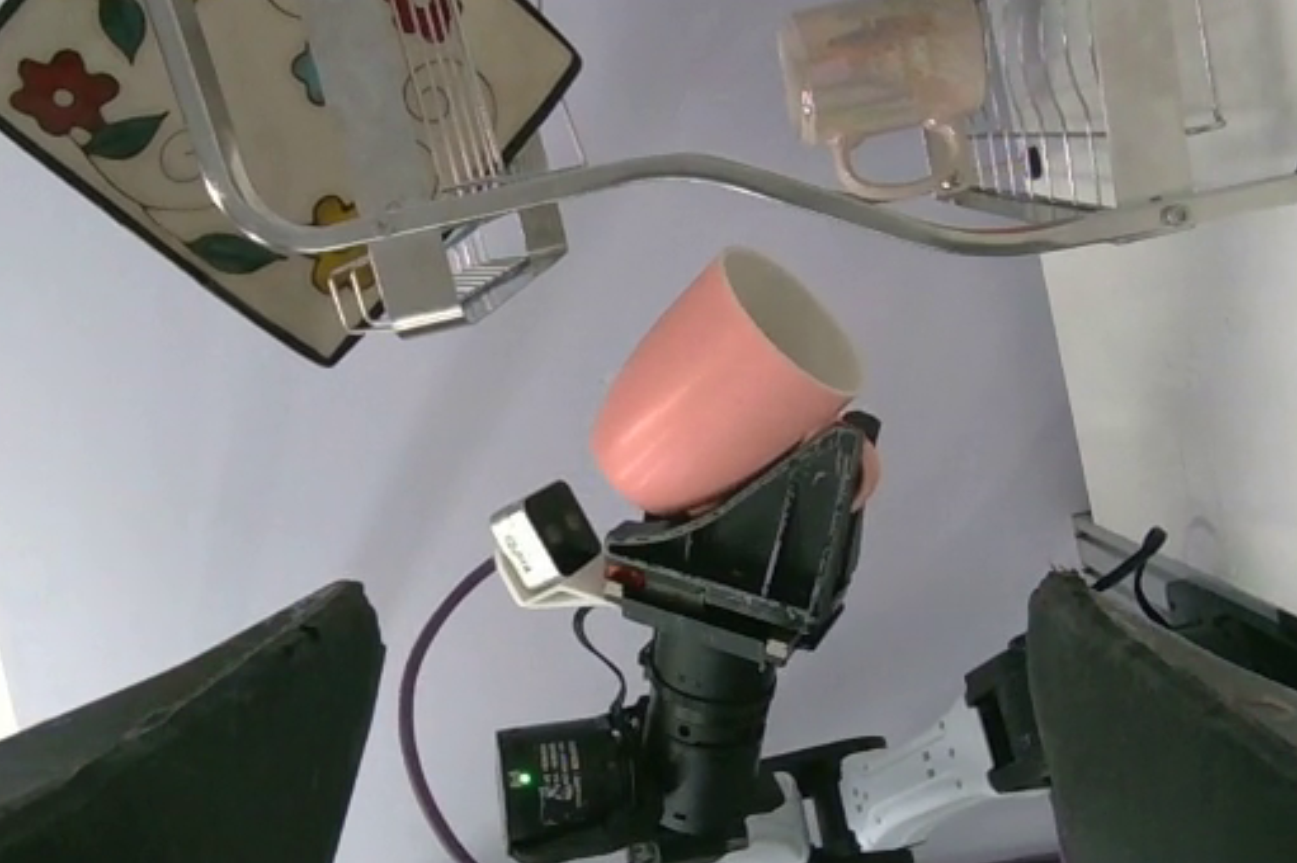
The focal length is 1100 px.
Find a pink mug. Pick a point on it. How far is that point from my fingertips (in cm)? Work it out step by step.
Where the fingertips would meet: pixel (703, 589), depth ≈ 14.9 cm
Pink mug: pixel (737, 384), depth ≈ 43.4 cm
Ahead = object depth − fingertip depth = 43.4 − 14.9 = 28.5 cm
Right of the fingertips ≈ 1.1 cm
Down from the fingertips ≈ -4.7 cm
Straight-line distance = √(ahead² + right² + down²) = √(28.5² + 1.1² + (-4.7)²) = 28.9 cm
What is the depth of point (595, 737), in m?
0.498
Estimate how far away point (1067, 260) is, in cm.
75.7
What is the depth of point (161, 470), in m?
0.913
